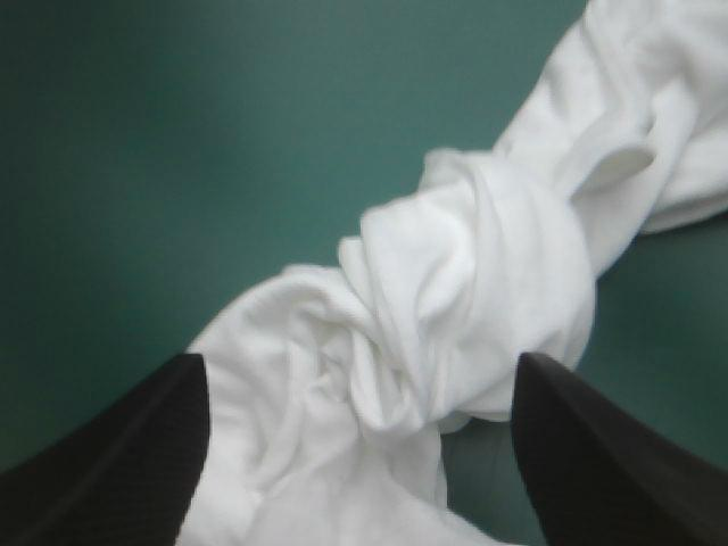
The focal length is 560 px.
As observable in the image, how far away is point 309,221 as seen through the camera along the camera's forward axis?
27.5 centimetres

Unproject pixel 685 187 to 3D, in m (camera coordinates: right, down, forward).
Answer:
(0.139, -0.025, 0.242)

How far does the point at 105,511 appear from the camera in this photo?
0.247 feet

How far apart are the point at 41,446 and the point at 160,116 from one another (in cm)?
17.2

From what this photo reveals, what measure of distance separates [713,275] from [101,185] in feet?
0.966

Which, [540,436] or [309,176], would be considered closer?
[540,436]

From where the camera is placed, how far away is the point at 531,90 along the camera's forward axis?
0.974 ft

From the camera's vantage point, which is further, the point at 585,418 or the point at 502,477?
the point at 502,477

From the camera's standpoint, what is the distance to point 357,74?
310mm

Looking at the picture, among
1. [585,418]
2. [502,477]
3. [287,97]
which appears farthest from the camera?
[287,97]

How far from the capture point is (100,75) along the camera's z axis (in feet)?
1.062

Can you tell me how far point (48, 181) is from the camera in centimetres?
29.6

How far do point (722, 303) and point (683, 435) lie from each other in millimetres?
61

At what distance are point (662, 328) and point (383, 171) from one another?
14.4 cm

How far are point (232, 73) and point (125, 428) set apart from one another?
0.870 ft

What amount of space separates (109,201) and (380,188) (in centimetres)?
13.8

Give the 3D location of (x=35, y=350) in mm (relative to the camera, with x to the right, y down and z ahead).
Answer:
(-147, 48, 258)

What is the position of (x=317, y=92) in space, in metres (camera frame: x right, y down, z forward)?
(-0.023, -0.083, 0.307)

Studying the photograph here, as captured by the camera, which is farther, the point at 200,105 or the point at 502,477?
the point at 200,105

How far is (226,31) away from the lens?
330 millimetres

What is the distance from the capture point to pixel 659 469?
0.075 m

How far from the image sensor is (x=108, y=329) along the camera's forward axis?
260mm

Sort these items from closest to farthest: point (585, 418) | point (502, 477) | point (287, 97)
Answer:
1. point (585, 418)
2. point (502, 477)
3. point (287, 97)
